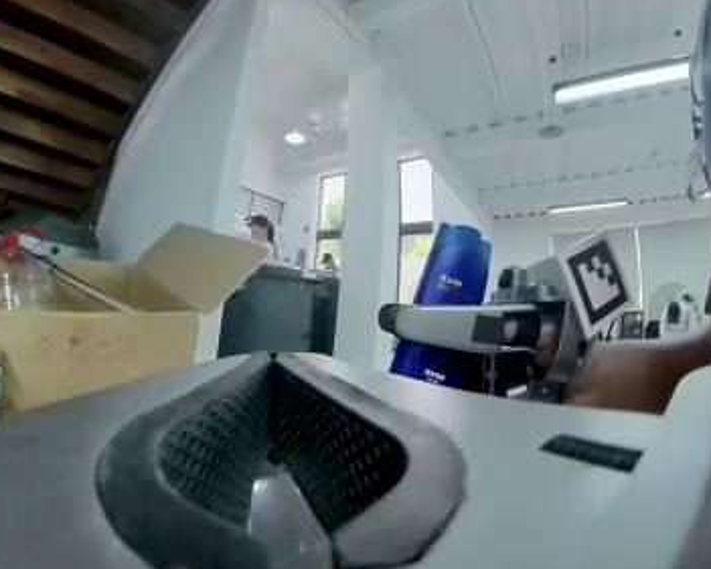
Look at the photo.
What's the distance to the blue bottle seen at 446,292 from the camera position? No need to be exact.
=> 10 in
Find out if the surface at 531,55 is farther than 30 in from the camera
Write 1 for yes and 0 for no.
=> 1
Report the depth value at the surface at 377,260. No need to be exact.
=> 64 in
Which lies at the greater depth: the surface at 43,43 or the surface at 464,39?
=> the surface at 464,39
